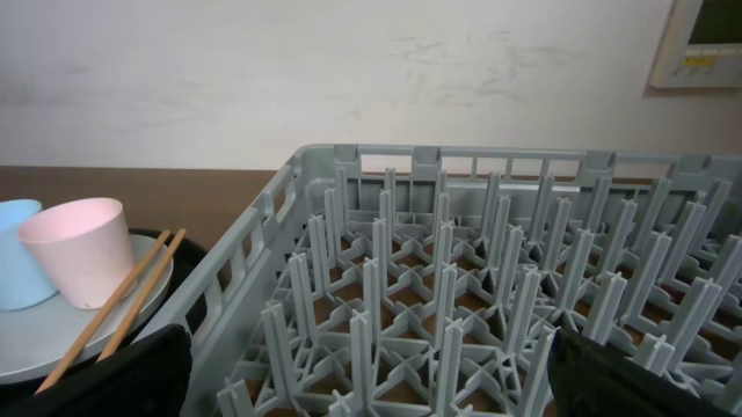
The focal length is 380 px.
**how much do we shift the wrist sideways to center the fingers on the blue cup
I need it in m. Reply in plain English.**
Something like 0.313 meters to the left.

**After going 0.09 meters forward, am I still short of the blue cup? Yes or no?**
Yes.

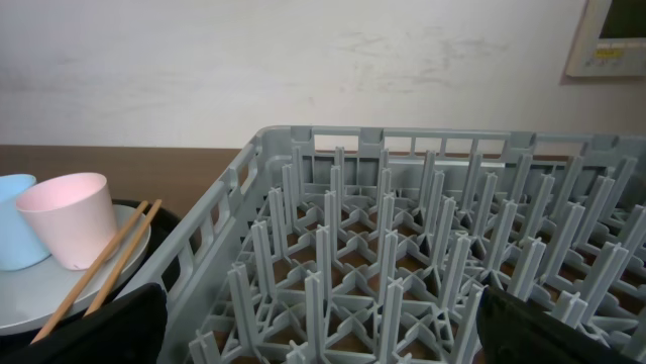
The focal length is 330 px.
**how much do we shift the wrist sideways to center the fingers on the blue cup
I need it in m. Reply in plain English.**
Something like 0.312 meters to the left.

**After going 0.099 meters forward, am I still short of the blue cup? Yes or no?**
Yes.

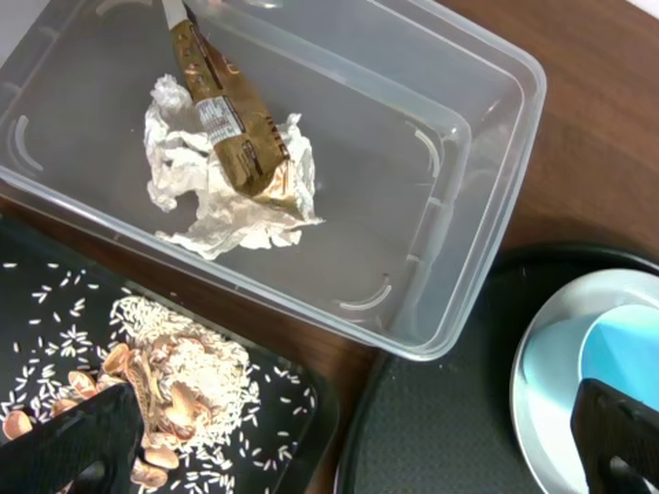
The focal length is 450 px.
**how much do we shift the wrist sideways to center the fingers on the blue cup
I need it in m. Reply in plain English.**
Something like 0.170 meters to the right.

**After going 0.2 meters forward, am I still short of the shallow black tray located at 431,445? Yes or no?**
No.

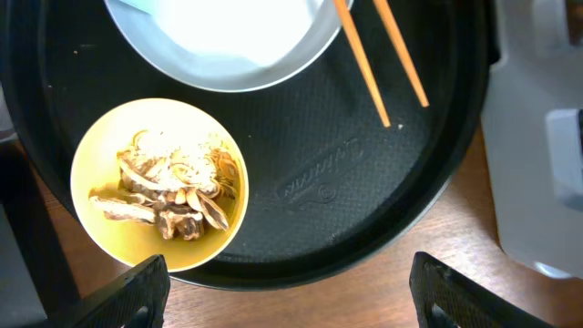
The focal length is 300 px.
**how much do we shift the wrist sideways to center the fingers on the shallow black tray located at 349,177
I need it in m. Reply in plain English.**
Something like 0.048 meters to the right.

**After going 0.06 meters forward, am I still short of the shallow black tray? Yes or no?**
Yes.

